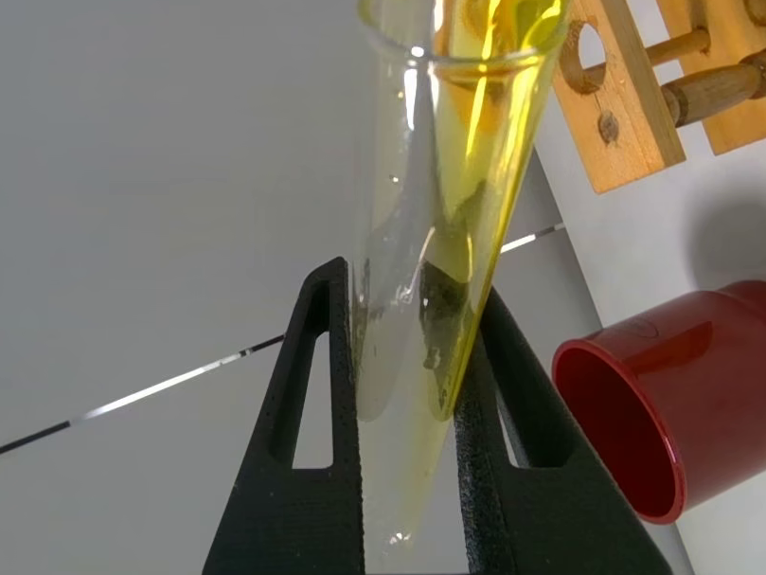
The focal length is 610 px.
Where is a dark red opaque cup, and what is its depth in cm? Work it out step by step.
Pixel: (703, 387)
Endpoints: (666, 303), (758, 471)
Size in the image = sqrt((758 - 666)**2 + (471 - 303)**2) = 192 px
True size ~ 7.3 cm
Depth = focal length * true size / size in the image = 610 * 7.3 / 192 = 23.2 cm
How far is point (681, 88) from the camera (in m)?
0.19
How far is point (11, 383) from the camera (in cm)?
36.0
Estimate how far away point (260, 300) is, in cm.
38.3
